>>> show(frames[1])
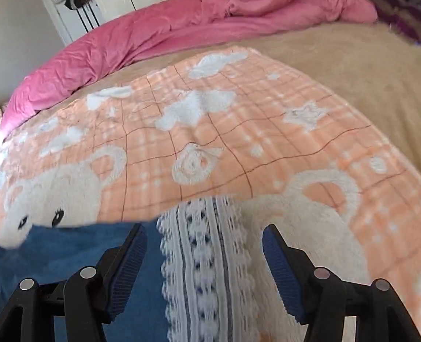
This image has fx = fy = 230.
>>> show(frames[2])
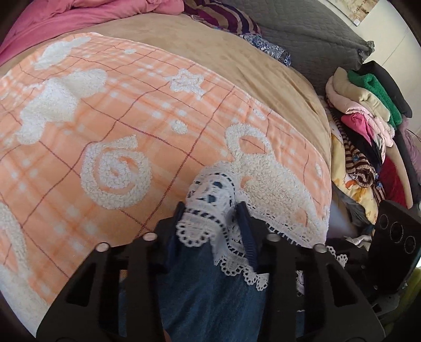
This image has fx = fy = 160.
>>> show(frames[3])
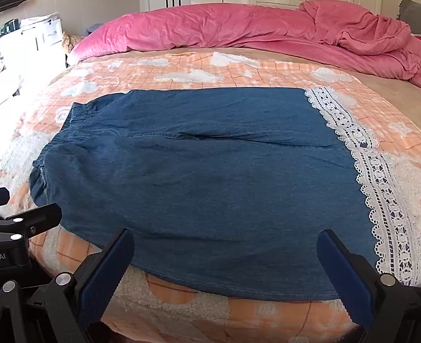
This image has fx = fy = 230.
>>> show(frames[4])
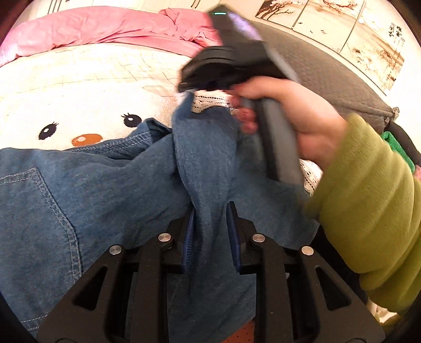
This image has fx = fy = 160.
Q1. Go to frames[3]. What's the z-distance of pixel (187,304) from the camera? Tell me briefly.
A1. About 6.6 inches from the camera.

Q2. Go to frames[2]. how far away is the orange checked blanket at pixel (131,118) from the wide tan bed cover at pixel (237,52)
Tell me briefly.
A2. ~17.0 inches

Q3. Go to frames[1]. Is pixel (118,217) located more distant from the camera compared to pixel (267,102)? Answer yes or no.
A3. no

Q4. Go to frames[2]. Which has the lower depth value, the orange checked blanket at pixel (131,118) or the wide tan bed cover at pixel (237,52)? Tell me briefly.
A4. The orange checked blanket, it seems.

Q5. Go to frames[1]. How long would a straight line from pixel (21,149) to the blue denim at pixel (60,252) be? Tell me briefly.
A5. 22.9 inches or so.

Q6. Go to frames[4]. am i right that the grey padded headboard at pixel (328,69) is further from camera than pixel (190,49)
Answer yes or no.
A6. yes

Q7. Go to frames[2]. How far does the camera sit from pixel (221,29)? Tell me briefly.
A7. 22.4 inches from the camera.

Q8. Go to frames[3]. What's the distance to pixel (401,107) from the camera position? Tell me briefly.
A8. It's 17.1 inches away.

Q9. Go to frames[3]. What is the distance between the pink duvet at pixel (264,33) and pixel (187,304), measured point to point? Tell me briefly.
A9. About 36.4 inches, straight-line.

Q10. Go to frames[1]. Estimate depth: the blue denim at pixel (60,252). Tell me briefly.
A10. Roughly 8.2 inches.

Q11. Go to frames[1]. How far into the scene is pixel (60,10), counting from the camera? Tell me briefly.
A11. I'd estimate 84.9 inches.

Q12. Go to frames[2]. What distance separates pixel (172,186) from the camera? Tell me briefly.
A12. Its depth is about 5.2 inches.

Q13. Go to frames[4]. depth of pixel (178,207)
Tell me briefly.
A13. It's roughly 4.7 inches from the lens.

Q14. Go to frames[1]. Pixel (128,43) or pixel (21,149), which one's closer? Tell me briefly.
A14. Pixel (21,149) is closer.

